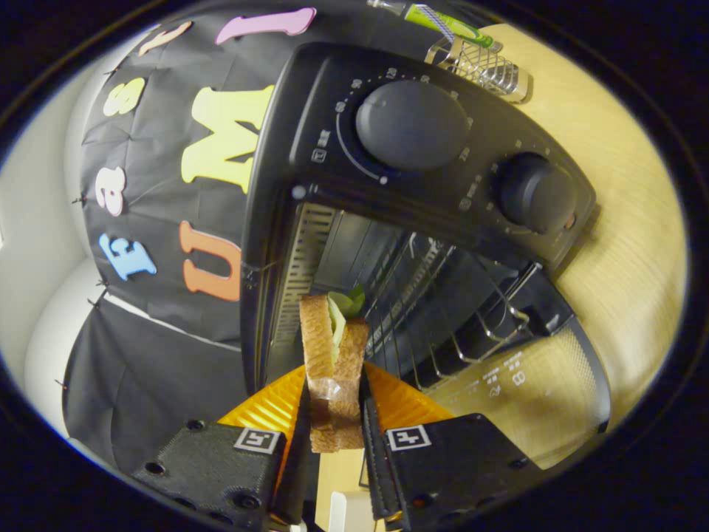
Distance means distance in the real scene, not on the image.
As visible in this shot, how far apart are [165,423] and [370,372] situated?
3.881 ft

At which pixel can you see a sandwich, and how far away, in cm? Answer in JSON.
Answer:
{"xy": [333, 369], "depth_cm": 10.7}

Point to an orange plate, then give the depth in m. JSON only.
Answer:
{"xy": [400, 403], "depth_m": 0.089}

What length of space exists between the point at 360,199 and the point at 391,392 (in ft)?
0.318

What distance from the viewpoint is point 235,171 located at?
52.7 cm

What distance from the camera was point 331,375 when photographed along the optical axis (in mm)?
105

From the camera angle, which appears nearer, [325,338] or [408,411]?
[408,411]

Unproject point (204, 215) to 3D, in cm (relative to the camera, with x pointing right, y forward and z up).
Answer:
(-44.4, 61.0, 18.0)

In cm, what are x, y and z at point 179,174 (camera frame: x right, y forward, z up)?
(-51.7, 54.2, 32.8)

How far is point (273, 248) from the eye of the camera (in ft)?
0.289

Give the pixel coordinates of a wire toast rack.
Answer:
[481,65]

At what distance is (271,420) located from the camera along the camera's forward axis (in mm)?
74

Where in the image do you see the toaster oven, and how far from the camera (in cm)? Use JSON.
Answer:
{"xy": [418, 170], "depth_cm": 6.9}

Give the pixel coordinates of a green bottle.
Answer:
(441, 21)

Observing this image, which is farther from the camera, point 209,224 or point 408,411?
point 209,224

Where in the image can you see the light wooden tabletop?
(625,222)

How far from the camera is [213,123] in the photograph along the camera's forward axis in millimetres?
448

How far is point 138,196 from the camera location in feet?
1.921

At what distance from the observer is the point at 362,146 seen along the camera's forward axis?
0.065 m

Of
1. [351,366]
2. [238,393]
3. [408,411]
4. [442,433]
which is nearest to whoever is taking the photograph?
[442,433]

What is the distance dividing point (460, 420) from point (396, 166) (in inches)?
3.99

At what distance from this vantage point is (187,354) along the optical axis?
2.728 feet

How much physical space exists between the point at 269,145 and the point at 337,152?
0.82 inches
